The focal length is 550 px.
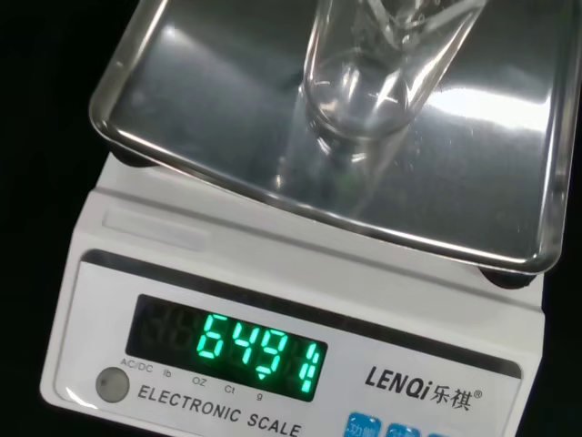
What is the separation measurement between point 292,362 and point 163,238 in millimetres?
72

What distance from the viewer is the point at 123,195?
0.226 m

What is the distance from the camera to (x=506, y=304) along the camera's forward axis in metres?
0.229

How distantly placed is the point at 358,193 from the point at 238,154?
0.164 ft

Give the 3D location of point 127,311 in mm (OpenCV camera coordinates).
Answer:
(-66, 37, 221)

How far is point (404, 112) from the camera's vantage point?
232 millimetres

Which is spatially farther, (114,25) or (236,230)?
(114,25)

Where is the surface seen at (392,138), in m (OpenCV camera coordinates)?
(0.041, -0.033, 0.229)

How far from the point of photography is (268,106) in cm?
22.8

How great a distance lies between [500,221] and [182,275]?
0.128 m

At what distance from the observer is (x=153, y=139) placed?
0.218 meters

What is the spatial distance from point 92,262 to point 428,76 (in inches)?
6.25

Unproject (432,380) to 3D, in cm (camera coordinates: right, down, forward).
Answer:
(5.5, 6.4, 22.3)

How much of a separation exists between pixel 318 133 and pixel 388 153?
30 mm

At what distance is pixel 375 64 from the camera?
0.778 ft

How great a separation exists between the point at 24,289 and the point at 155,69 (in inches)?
4.62

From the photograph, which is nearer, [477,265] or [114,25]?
[477,265]

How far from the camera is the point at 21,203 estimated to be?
26.8 cm

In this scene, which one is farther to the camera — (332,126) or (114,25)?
(114,25)

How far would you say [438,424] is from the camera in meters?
0.225

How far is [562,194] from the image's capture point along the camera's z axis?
228 mm
